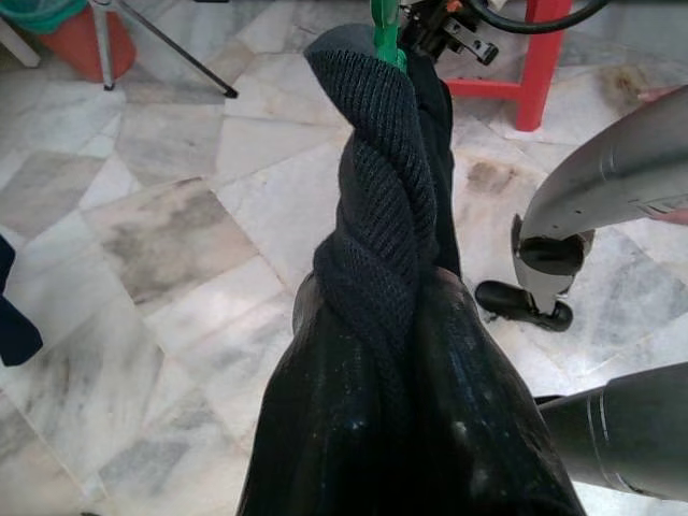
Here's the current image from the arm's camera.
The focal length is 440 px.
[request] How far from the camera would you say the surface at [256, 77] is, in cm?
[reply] 118 centimeters
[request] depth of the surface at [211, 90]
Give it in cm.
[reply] 119 centimeters
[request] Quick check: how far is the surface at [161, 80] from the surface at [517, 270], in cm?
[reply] 112 centimeters
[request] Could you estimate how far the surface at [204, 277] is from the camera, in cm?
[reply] 98 centimeters
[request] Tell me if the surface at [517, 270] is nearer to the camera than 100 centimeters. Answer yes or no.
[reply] yes
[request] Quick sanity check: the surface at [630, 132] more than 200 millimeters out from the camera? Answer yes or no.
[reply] yes
